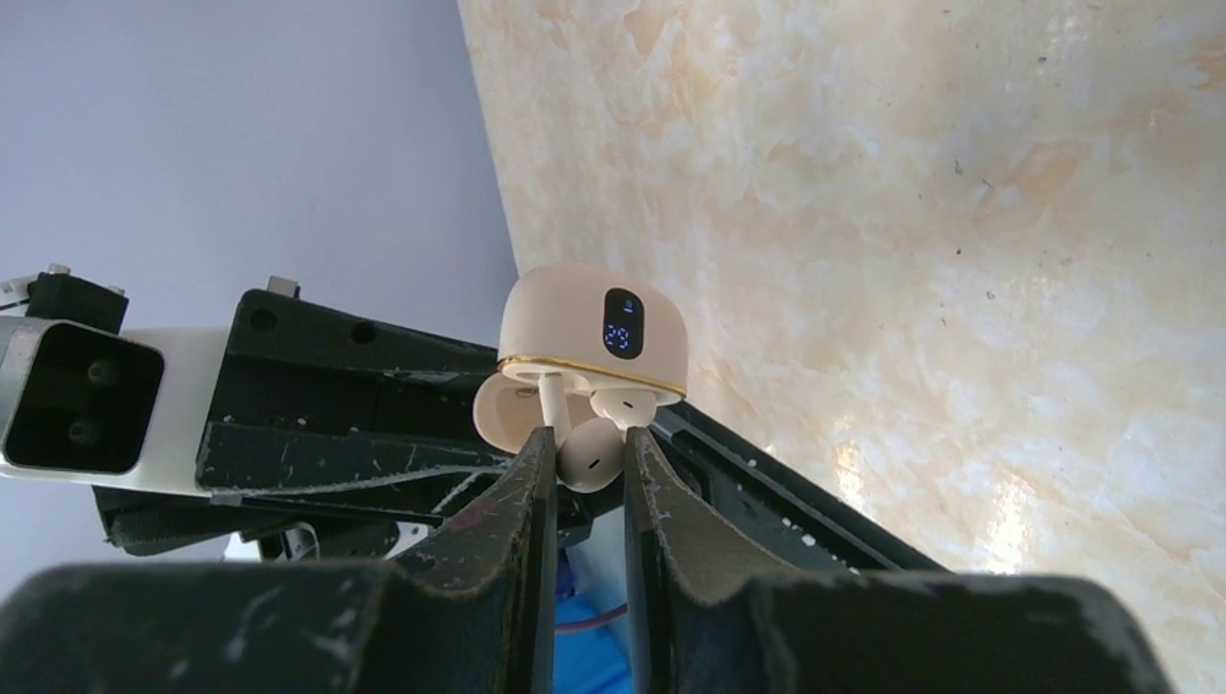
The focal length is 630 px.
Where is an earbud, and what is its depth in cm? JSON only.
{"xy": [589, 454], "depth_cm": 13.8}
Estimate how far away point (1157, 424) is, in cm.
18.7
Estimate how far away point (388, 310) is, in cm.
71.1
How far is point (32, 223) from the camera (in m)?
0.540
